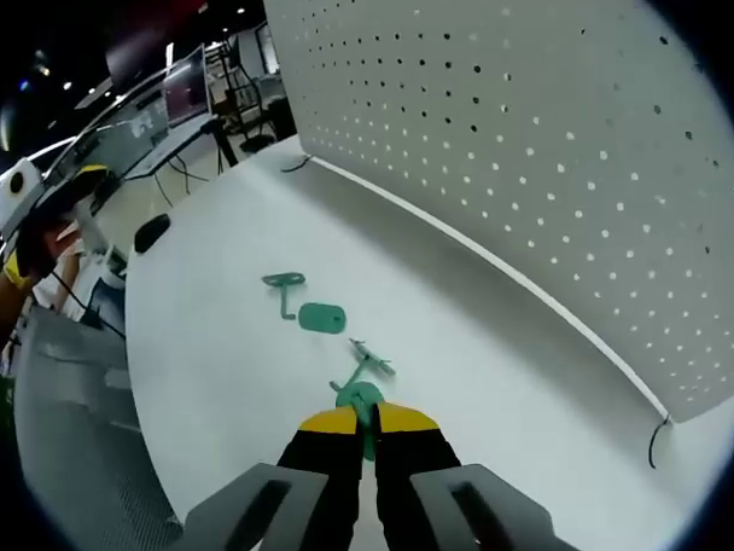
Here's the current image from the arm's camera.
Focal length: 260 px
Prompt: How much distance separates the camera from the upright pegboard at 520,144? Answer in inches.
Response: about 5.6 inches

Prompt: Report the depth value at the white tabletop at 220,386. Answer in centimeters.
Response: about 19.3 centimeters

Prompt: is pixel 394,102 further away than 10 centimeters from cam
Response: yes

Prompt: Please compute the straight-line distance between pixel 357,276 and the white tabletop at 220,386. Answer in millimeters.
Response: about 173 millimeters

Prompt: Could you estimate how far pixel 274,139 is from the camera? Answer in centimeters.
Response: about 270.1 centimeters

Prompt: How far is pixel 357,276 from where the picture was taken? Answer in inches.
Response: about 9.9 inches

